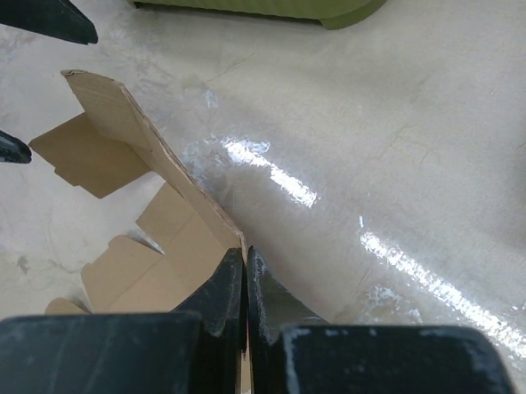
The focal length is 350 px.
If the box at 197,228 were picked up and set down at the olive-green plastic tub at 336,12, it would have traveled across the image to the right.
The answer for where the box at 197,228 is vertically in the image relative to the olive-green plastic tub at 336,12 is down.
